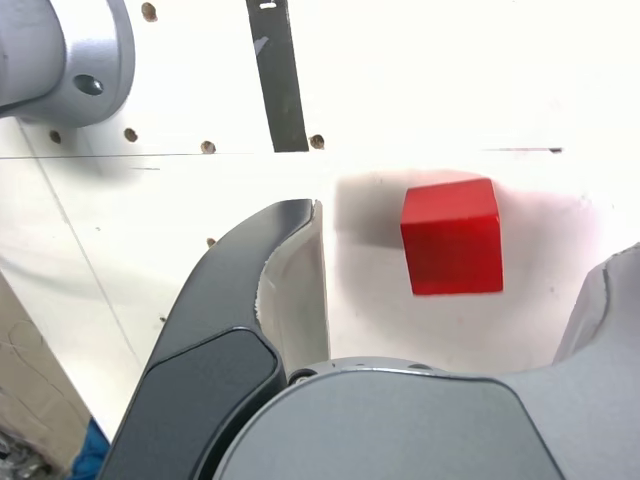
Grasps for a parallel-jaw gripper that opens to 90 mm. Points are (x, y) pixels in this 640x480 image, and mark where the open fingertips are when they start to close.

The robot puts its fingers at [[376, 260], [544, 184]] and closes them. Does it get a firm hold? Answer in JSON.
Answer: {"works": true}

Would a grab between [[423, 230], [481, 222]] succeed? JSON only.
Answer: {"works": false, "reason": "too_narrow"}

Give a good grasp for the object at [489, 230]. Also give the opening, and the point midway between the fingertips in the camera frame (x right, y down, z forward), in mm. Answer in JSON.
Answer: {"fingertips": [[389, 233], [520, 219]], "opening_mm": 63, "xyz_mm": [68, -7, 197]}

